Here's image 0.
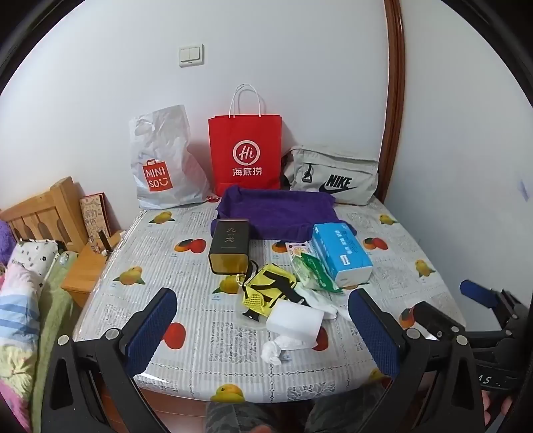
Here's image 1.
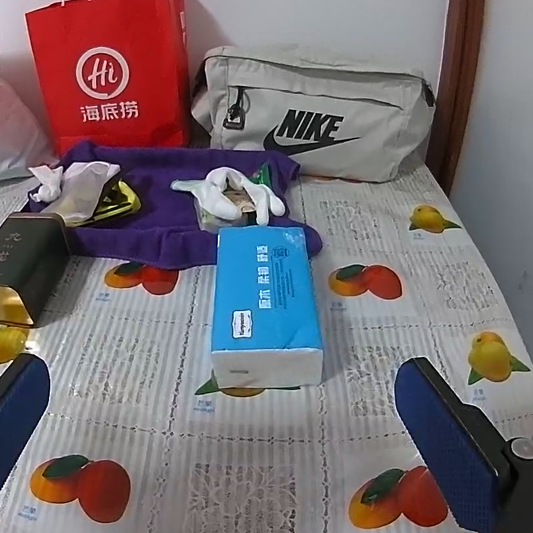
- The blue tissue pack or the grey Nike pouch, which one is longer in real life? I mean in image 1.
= grey Nike pouch
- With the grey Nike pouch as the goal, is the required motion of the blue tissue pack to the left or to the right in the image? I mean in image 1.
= right
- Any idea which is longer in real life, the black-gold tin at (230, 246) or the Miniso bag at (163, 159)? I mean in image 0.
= Miniso bag
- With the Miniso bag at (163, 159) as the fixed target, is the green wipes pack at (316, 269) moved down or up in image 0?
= up
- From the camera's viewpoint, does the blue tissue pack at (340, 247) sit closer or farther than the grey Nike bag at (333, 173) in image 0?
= closer
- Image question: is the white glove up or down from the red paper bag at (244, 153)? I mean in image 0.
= down
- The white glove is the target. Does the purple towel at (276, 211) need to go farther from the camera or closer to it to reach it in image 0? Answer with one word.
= closer
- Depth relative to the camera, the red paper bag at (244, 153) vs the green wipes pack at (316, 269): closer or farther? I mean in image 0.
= farther
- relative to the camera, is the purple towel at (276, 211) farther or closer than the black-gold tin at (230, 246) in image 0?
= farther
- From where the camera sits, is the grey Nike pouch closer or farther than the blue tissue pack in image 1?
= farther
